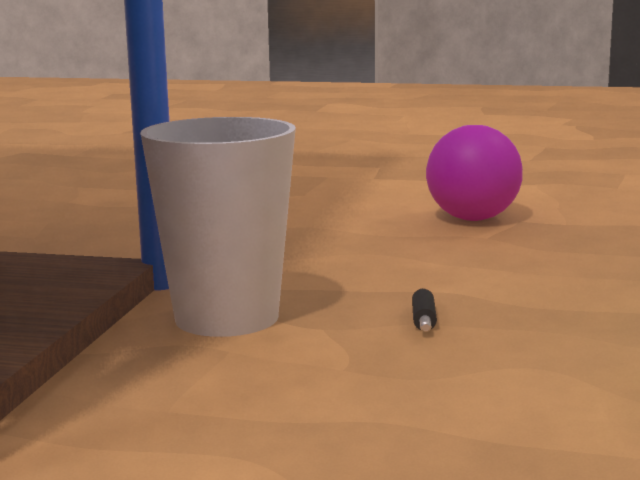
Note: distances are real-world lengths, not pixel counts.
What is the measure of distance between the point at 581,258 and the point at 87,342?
307mm

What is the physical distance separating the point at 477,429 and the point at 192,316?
0.171 m

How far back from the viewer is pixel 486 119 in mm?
1150

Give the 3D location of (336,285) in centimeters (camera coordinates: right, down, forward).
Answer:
(1.0, 2.6, 61.1)

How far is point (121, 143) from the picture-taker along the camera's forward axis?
1052mm

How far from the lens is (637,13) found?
2.465 meters

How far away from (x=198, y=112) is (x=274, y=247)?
726 mm

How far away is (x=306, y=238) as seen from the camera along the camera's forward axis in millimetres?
708

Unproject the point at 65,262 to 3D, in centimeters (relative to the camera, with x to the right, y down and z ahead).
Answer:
(-14.7, 1.3, 61.2)

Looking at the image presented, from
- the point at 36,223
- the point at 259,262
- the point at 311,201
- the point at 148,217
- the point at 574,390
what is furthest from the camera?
the point at 311,201

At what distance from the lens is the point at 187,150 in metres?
0.500

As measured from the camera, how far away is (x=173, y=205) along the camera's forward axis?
51.6 cm

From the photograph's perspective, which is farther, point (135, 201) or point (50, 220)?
point (135, 201)

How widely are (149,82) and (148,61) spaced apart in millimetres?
11

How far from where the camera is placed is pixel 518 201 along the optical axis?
79.5cm

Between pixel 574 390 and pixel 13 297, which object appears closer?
pixel 574 390

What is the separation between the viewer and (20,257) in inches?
24.54
